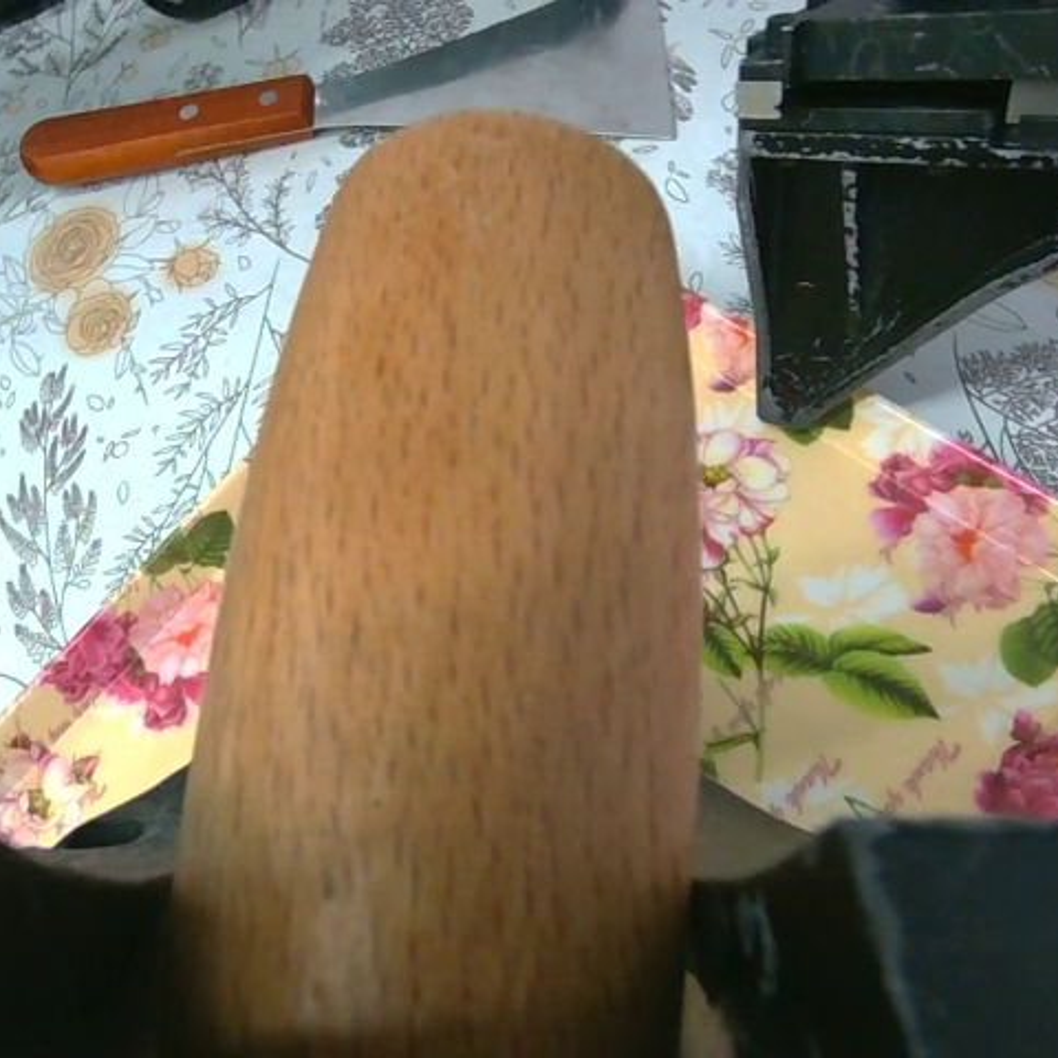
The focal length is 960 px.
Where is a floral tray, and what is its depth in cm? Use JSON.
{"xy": [942, 644], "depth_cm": 22.4}
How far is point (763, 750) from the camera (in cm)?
22.4
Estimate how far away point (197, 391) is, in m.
0.32
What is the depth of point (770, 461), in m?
0.25
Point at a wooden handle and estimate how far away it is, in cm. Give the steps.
Pixel: (98, 144)
Edge pixels: (23, 158), (314, 107)
Apparent size = sqrt((314 - 23)^2 + (158 - 107)^2) = 295 px
Real size: about 11.3 cm
Distance = focal length * real size / apparent size = 960 * 11.3 / 295 = 36.8 cm
